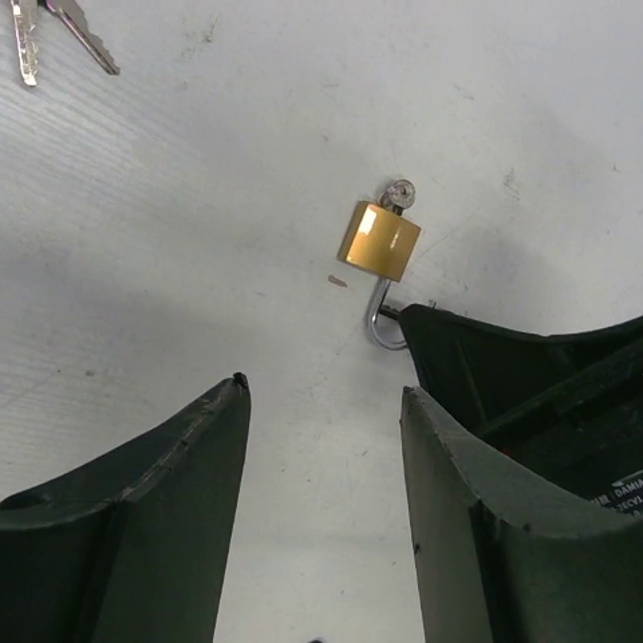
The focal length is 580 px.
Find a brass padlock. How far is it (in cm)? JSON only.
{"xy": [379, 241], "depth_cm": 28.8}
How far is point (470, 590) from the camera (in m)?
0.07
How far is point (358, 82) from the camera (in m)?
0.27
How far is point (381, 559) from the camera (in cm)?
36.4
